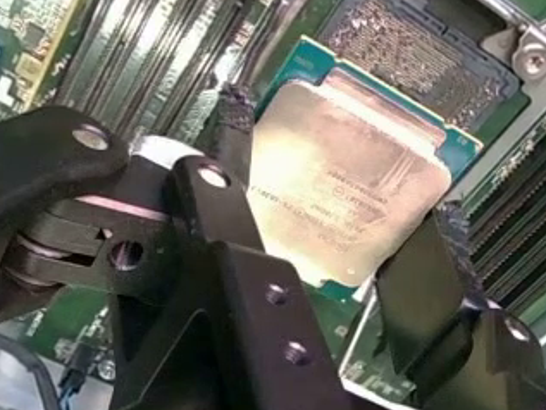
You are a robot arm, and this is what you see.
is point (159, 71) closer than 30 cm to the camera
Answer: Yes
Distance between point (398, 24) and point (159, 71) please
Answer in centimetres.
Answer: 6.3 cm
How far away does point (131, 26) sit from the point where this was shot? Answer in centimetres.
Answer: 17.6 cm
